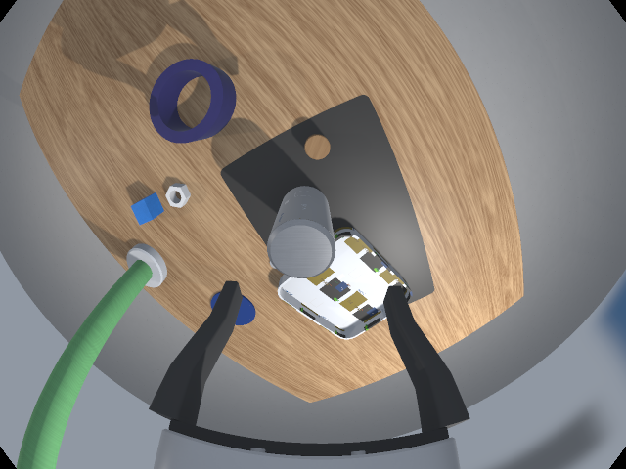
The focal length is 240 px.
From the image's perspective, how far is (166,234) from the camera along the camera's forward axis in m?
0.348

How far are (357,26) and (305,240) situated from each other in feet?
0.913

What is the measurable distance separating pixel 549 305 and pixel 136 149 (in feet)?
10.164

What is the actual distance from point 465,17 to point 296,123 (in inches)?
46.58

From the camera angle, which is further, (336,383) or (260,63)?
(336,383)

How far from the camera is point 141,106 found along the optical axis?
0.251 m

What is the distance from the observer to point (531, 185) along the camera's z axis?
3.124 ft

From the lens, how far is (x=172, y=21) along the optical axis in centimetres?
19.4

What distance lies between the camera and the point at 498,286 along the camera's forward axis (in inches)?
16.03

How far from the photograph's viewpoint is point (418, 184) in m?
0.311

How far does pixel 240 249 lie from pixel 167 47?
1.111 ft

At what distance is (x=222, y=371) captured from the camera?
5.628 ft

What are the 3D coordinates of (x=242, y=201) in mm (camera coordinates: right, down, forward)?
(-101, -47, 324)

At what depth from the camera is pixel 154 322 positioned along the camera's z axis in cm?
145.6

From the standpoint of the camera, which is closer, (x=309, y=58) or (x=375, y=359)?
(x=309, y=58)

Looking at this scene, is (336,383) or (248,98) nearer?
(248,98)

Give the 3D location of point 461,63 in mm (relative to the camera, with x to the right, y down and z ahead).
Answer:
(211, -243, 225)

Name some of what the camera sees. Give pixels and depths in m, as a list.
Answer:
- can (302, 234): 0.211 m
- block (147, 208): 0.290 m
- nut (173, 196): 0.311 m
- cylinder (317, 147): 0.264 m
- tray (345, 287): 0.390 m
